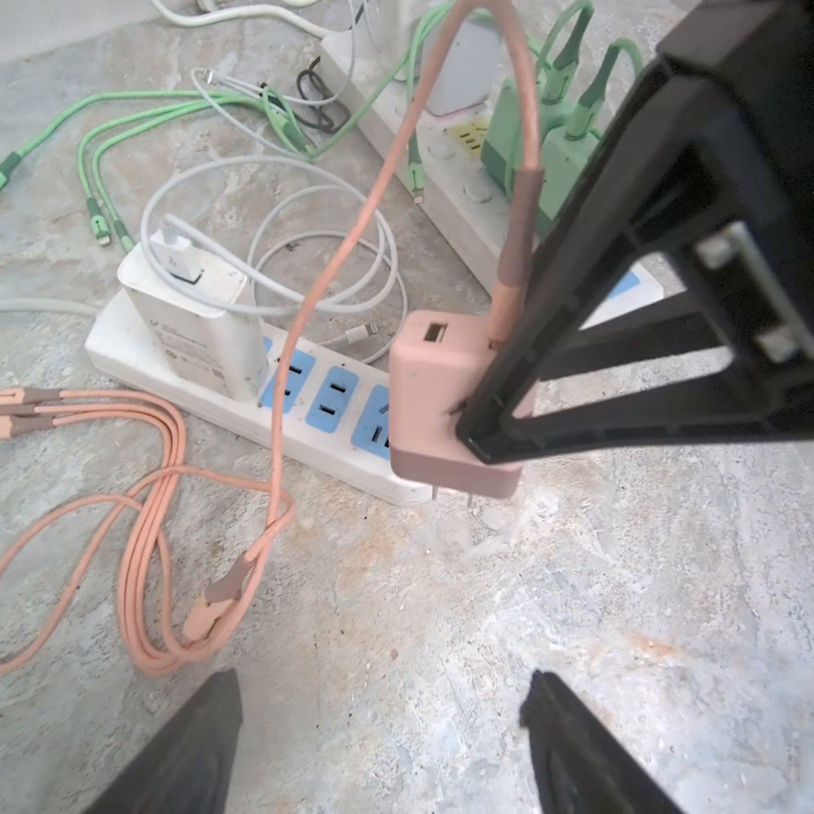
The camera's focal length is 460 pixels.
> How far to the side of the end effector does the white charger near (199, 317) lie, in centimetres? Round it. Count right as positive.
-7
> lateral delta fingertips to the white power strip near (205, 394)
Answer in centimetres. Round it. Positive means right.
-8
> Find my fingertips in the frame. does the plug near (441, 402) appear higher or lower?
Higher
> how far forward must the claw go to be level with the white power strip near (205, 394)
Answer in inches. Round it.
6
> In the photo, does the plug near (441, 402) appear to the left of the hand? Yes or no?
No
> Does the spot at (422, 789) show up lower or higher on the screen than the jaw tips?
Lower
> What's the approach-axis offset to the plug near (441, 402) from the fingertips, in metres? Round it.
0.06
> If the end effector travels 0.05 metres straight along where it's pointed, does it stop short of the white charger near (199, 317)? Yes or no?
Yes
